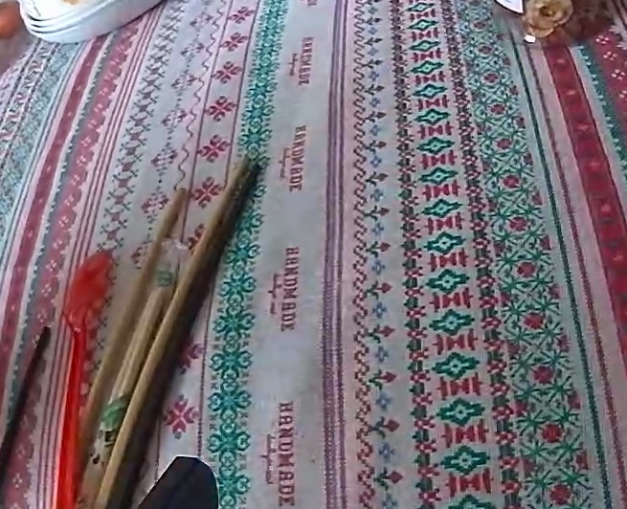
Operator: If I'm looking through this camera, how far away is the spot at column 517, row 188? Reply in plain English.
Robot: 23.6 cm from the camera.
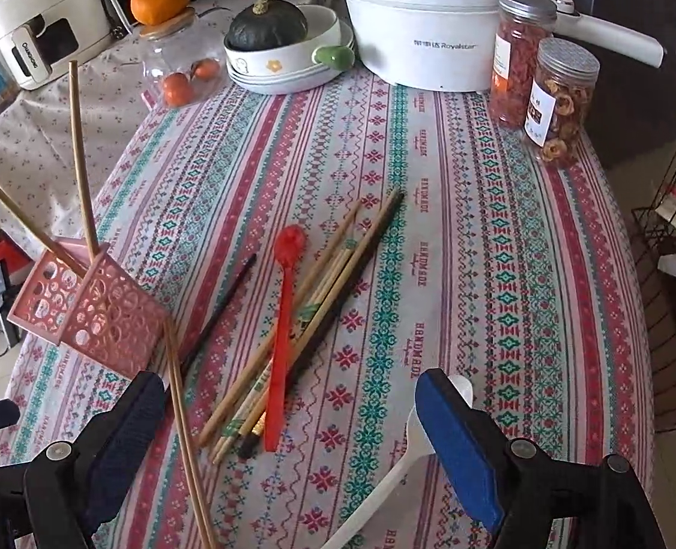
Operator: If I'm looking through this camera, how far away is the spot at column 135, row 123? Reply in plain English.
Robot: 59.5 cm from the camera.
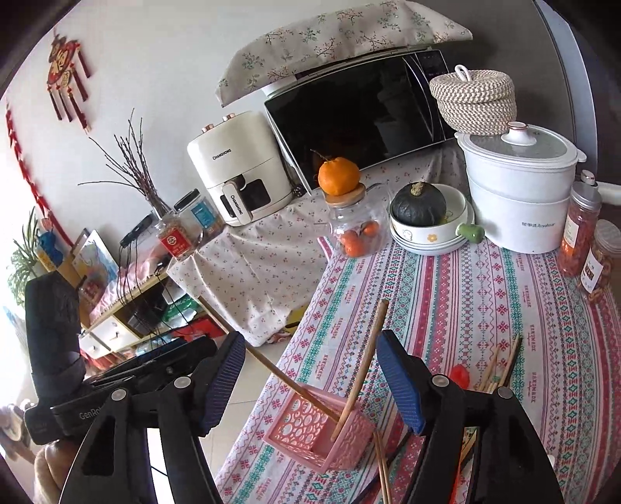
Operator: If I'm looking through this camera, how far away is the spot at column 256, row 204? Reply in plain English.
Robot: 59.6 cm from the camera.
